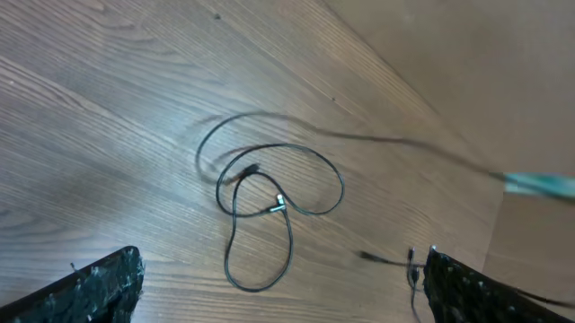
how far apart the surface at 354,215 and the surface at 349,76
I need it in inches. Approximately 11.6 inches.
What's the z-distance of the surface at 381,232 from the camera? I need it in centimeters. That's 67.2 centimeters.
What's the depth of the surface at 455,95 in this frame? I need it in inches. Depth: 26.7 inches.
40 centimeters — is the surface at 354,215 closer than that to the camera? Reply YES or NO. NO
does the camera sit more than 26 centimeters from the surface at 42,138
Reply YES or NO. YES
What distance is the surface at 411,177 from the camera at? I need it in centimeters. Around 72.0 centimeters.
